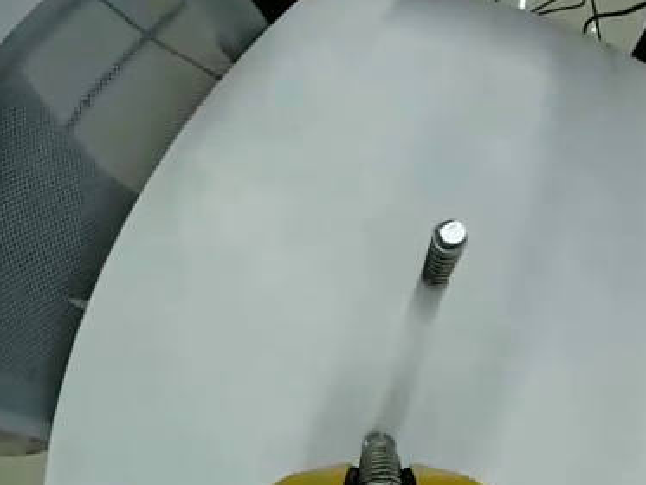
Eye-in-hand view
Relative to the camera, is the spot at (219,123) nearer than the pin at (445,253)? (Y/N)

N.

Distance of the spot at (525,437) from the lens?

Approximately 6.0 inches.

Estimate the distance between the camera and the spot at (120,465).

Approximately 7.1 inches.

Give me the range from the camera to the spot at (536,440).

Approximately 5.9 inches.

